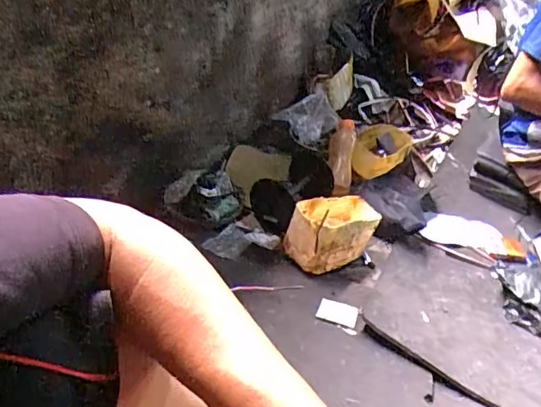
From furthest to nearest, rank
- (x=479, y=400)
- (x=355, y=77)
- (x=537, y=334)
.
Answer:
(x=355, y=77)
(x=537, y=334)
(x=479, y=400)

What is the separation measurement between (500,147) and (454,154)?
0.206 m

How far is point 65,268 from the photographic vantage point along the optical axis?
29.0 centimetres

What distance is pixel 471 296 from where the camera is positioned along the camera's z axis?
105.6 centimetres

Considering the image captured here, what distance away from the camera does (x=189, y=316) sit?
0.299m

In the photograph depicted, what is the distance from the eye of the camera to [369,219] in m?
1.059

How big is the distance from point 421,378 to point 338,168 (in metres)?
0.576

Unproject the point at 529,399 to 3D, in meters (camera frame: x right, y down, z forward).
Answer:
(0.429, 0.325, 0.832)

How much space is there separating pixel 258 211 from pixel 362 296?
0.939ft

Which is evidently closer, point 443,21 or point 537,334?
point 537,334

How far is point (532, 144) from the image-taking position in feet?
4.125

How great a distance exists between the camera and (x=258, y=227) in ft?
3.557

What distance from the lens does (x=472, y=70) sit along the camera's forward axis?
187.5 cm

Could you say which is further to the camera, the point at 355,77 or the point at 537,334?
the point at 355,77

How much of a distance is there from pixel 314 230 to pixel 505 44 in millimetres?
1456

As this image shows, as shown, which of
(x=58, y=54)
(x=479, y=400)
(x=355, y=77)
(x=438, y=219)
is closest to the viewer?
(x=58, y=54)

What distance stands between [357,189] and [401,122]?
0.458 meters

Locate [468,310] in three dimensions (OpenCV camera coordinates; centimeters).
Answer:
(39.9, 21.6, 101.3)

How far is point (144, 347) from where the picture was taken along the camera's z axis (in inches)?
12.10

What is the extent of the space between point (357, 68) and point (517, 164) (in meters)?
0.649

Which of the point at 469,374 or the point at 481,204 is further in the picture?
the point at 481,204

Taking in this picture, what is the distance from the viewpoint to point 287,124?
135.7 cm

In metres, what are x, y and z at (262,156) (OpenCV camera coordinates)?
(-0.020, -0.117, 1.251)
